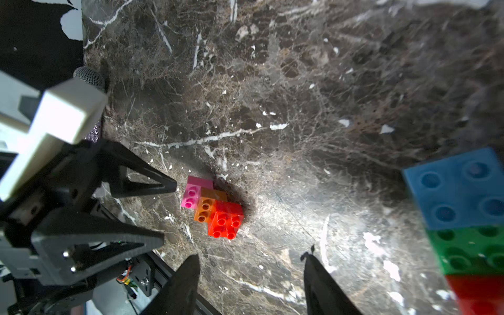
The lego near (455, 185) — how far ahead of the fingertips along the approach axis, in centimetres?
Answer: 1.1 centimetres
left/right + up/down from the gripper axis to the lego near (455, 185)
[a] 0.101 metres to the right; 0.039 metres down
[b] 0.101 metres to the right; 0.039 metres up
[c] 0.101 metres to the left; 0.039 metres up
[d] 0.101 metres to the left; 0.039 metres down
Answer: b
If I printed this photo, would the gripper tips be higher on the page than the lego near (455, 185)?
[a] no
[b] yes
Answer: a
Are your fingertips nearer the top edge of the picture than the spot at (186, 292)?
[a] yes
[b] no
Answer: a
